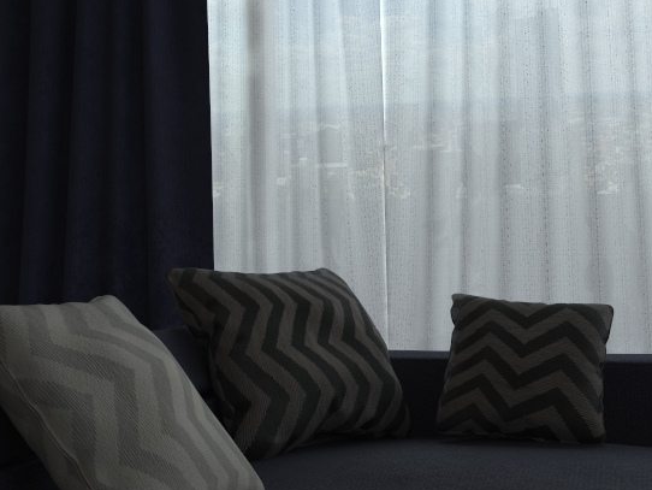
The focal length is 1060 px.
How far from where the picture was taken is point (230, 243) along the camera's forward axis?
146 inches

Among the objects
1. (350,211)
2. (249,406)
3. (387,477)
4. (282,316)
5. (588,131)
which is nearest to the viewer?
(387,477)

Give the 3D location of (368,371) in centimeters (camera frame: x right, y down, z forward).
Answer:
(10, 31, 266)

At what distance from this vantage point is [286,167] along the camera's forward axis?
3.67 m

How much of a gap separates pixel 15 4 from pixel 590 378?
251cm

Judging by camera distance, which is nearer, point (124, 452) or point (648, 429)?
point (124, 452)

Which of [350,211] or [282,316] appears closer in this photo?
[282,316]

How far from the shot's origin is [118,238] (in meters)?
3.72

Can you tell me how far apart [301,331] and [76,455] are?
1078 millimetres

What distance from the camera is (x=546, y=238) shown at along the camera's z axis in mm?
3385

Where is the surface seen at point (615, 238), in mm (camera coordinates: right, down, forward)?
(898, -23, 3364)

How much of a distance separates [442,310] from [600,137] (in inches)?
29.2

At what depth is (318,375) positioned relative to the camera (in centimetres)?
253

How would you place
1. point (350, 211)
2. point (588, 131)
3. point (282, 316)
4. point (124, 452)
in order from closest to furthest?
point (124, 452) < point (282, 316) < point (588, 131) < point (350, 211)

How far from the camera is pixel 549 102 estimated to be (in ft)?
11.1

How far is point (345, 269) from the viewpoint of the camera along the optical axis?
359 centimetres

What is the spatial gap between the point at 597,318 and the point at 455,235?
875 mm

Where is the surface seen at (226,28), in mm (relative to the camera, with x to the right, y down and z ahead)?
(-351, -765, 3698)

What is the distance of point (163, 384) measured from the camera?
1.74 meters

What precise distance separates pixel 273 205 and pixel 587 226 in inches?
41.0

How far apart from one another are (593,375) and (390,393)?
0.49m

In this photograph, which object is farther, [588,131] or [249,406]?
[588,131]

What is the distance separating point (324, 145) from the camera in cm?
355
